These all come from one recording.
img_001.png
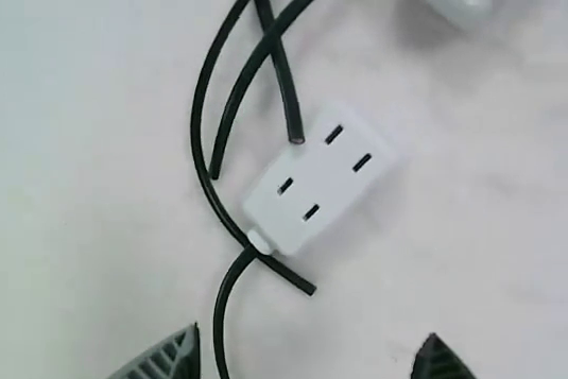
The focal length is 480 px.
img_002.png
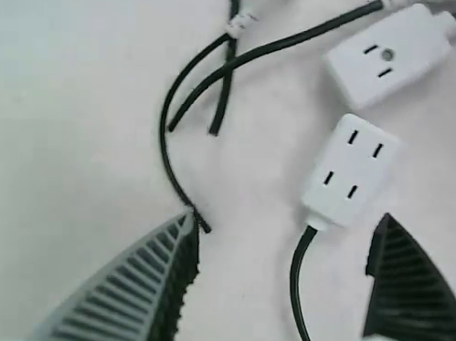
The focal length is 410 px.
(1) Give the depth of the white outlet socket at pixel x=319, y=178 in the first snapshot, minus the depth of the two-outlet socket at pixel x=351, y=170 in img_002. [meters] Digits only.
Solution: -0.032
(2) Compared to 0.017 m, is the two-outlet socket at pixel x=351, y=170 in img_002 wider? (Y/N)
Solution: Y
